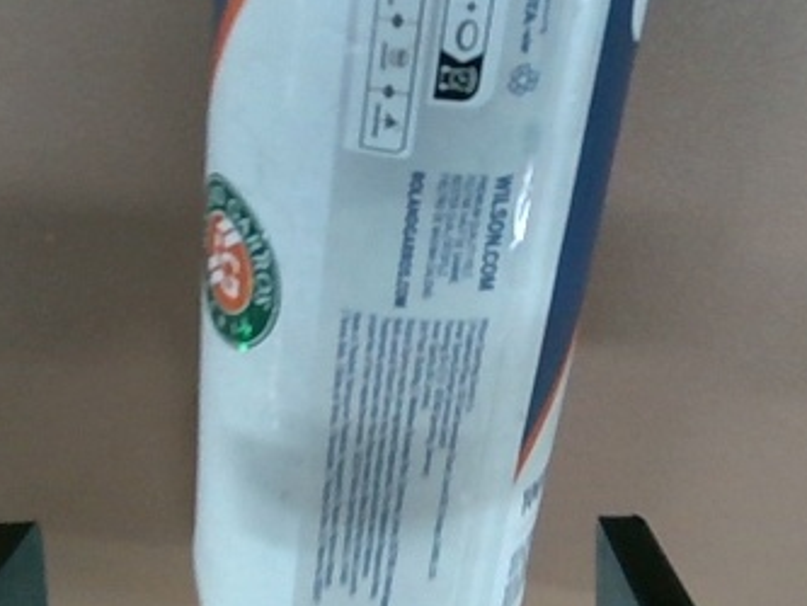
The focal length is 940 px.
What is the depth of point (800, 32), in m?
0.194
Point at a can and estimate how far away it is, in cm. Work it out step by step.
Location: (425, 216)
Endpoints: (207, 160), (591, 243)
Span in the image = √((591 − 207)² + (243 − 160)²) = 393 px
Real span ≈ 6.6 cm
Distance from the camera = focal length × real span / span in the image = 940 × 6.6 / 393 = 15.8 cm
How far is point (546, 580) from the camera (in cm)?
25.9
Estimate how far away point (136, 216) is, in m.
0.226
